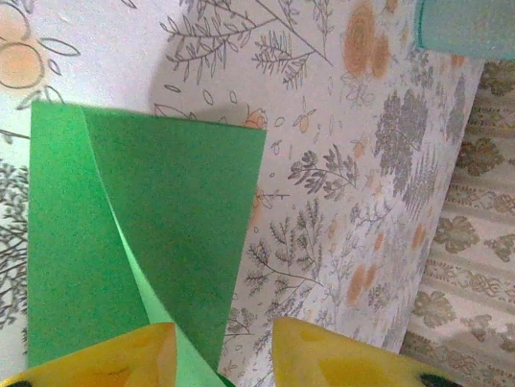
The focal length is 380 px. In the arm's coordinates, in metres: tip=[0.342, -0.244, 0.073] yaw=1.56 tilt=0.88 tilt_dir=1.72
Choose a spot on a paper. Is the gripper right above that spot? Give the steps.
Paper: at (141, 199)
Where the gripper would land: (107, 273)
Offset right in the image ≈ 0.015 m
Offset up in the image ≈ 0.022 m
Image right, in the arm's axes = (cos(yaw), sin(yaw)) = (cos(1.56), sin(1.56)) = (0.011, 1.000)
Image up, in the arm's axes = (-sin(yaw), cos(yaw)) = (-1.000, 0.011)
Move = offset right · image right + offset up · image up = 0.015 · (0.011, 1.000) + 0.022 · (-1.000, 0.011) = (-0.022, 0.015) m
New position = tip + move = (0.342, -0.244) + (-0.022, 0.015) = (0.320, -0.229) m
Length of the move = √((-0.022)² + 0.015²) = 0.027 m
Lined up (within 0.02 m)? 0.027 ≥ 0.02, so no
